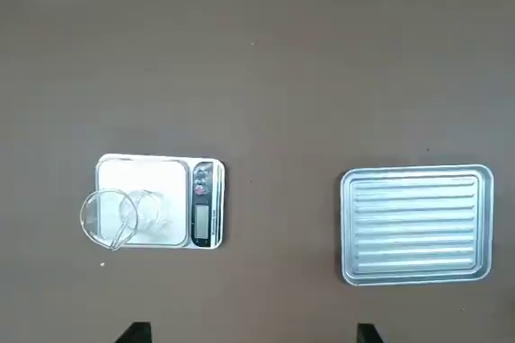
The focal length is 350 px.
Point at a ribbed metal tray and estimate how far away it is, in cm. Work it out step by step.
Pixel: (418, 224)
Endpoints: (340, 227), (491, 222)
Size in the image = √((491 − 340)² + (227 − 222)²) = 151 px
Real size ≈ 25.9 cm
Distance from the camera = focal length × real size ÷ size in the image = 350 × 25.9 ÷ 151 = 60.0 cm
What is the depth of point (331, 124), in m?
0.577
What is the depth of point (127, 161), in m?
0.563
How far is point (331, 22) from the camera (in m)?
0.561
